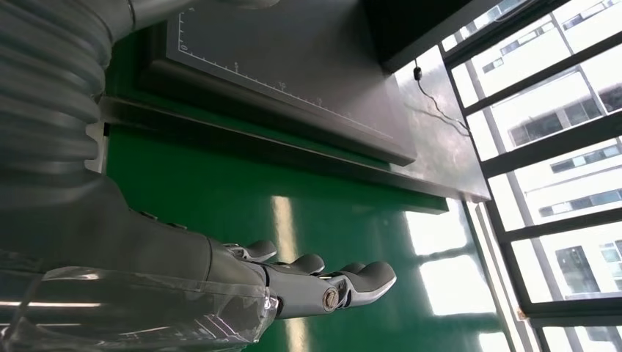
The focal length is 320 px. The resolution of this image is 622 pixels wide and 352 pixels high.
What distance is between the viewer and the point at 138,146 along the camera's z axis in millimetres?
293

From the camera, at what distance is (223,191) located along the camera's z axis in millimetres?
339

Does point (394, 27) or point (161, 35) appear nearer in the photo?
point (161, 35)

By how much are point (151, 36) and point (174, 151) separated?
0.365 feet

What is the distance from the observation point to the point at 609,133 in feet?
6.960

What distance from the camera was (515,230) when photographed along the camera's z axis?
2.508 metres

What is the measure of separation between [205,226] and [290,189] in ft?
0.416

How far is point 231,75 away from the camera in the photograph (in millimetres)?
272

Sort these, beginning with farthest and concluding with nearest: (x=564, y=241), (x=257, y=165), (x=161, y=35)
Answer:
(x=564, y=241) > (x=257, y=165) > (x=161, y=35)

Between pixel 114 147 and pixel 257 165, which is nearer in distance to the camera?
pixel 114 147

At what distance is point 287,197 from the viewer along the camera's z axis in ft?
1.303

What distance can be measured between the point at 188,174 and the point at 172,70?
11.2 cm

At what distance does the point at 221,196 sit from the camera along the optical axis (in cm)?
33.6

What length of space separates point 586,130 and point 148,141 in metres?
2.875

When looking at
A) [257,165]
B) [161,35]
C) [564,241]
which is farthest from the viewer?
[564,241]

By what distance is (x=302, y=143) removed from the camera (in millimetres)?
361

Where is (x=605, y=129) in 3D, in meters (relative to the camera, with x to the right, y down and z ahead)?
(2.021, -0.347, 2.139)

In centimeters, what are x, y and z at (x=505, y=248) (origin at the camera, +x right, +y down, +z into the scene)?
(157.0, 55.4, 252.1)

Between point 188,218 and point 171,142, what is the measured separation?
0.079 meters

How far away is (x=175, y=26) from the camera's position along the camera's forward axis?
0.249 m

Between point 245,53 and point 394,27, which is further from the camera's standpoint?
point 394,27

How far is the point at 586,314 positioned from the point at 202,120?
2769 millimetres

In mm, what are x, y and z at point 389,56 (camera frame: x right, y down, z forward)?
(122, -188, 479)
